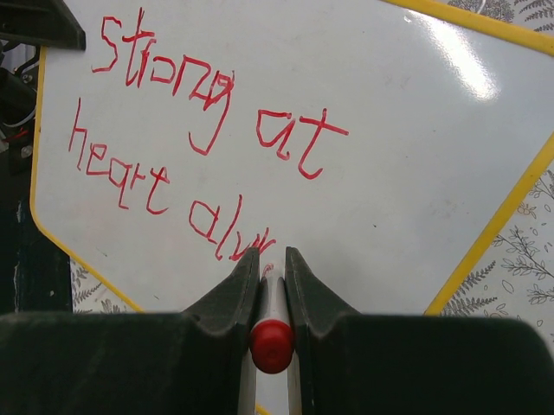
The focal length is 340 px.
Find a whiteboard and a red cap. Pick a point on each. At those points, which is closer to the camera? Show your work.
Whiteboard: at (358, 133), depth ~ 18.0 cm
Red cap: at (272, 337), depth ~ 7.8 cm
Depths: 7.8 < 18.0
Answer: red cap
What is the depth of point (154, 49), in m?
0.23
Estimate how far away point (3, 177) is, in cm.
45.6
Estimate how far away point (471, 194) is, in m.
0.16
